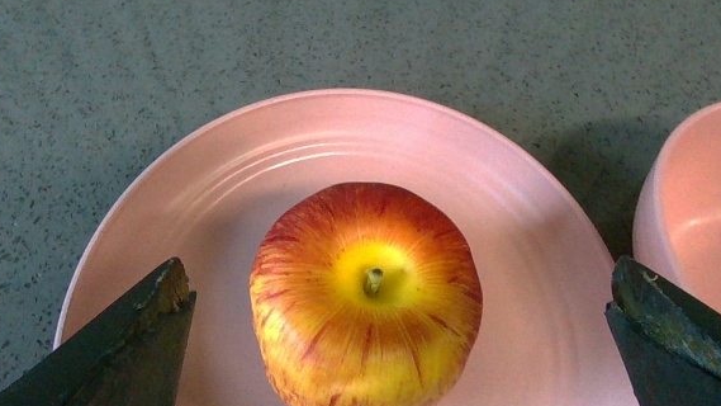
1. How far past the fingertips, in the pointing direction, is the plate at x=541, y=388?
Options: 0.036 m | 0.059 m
0.036 m
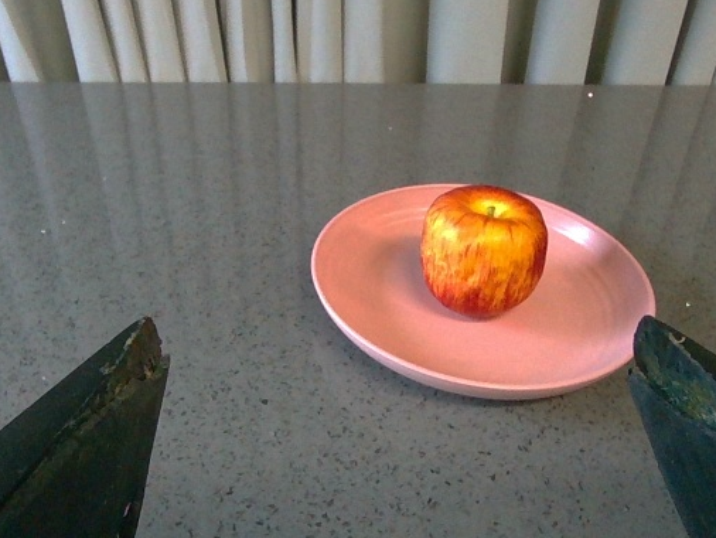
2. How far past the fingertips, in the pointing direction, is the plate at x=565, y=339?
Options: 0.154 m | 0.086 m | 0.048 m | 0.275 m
0.154 m
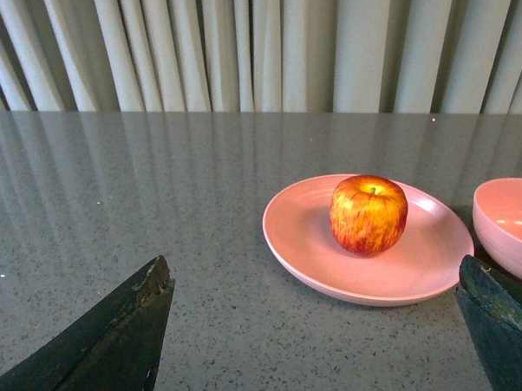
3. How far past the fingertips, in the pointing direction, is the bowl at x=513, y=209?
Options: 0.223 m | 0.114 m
0.223 m
